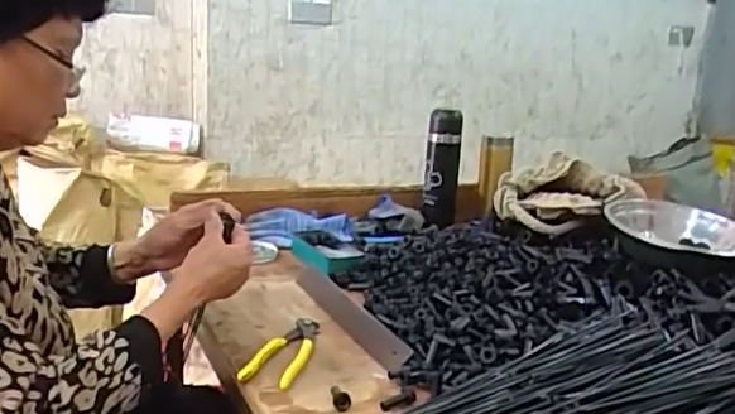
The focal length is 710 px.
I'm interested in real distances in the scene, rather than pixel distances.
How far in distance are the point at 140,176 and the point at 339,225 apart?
119.8cm

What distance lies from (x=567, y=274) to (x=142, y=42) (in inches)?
81.94

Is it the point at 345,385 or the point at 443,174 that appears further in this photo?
the point at 443,174

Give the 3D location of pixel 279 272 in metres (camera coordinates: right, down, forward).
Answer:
(-0.136, 0.101, 1.104)

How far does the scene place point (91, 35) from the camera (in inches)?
99.22

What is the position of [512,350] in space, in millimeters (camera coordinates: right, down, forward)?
(163, 162, 803)

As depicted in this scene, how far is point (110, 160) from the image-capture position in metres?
2.092

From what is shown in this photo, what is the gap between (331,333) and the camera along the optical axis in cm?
89.2

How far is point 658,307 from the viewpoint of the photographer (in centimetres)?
89.2

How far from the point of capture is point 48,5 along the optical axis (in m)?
0.755

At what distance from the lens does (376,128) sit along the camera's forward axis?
116.33 inches

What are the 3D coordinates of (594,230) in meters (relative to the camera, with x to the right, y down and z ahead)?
(0.370, 0.038, 1.160)

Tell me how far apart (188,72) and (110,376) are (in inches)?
89.51

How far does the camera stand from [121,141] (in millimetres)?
2518

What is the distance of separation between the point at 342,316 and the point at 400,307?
76 mm

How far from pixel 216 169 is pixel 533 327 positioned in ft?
4.899

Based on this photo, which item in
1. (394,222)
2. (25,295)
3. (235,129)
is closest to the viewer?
(25,295)

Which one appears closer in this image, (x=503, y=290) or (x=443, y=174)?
(x=503, y=290)

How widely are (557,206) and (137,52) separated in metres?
2.034

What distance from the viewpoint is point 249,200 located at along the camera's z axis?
1.256 meters

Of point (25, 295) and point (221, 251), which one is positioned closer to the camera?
point (25, 295)

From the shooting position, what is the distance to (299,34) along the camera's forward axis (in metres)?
2.785

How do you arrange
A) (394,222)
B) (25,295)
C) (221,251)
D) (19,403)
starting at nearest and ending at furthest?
(19,403) < (25,295) < (221,251) < (394,222)
